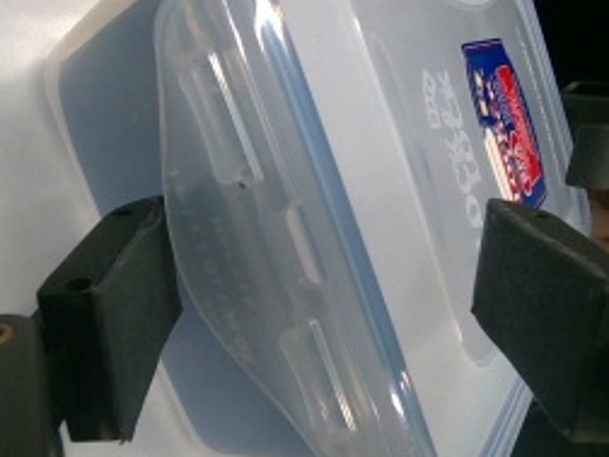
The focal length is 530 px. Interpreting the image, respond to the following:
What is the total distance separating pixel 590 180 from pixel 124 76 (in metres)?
0.175

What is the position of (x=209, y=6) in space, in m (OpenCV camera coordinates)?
(-0.012, -0.029, 0.068)

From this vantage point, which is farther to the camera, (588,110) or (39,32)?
(588,110)

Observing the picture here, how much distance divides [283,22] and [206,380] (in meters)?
0.071

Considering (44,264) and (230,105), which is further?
(44,264)

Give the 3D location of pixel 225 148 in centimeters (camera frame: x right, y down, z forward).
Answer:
(-1.1, -1.1, 7.3)

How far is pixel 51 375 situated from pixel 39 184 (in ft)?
0.196

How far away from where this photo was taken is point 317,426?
0.083 metres

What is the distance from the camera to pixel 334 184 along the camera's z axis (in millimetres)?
72

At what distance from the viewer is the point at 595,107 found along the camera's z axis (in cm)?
26.0

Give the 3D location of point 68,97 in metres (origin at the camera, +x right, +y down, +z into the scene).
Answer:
(-0.051, -0.028, 0.112)

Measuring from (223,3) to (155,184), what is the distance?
0.039 m

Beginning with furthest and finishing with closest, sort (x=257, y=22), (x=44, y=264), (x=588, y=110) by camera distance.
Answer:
(x=588, y=110) → (x=44, y=264) → (x=257, y=22)

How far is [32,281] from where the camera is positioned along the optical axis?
108mm

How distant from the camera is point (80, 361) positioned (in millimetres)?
71

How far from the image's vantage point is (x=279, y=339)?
0.082 meters

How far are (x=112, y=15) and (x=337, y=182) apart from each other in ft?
0.170

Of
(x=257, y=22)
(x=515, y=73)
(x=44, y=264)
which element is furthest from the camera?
(x=515, y=73)

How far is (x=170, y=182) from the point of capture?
0.084 m

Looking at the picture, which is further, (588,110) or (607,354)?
(588,110)

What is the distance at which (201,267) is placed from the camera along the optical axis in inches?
3.48

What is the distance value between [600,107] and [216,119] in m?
0.249

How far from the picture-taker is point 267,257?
0.254 feet
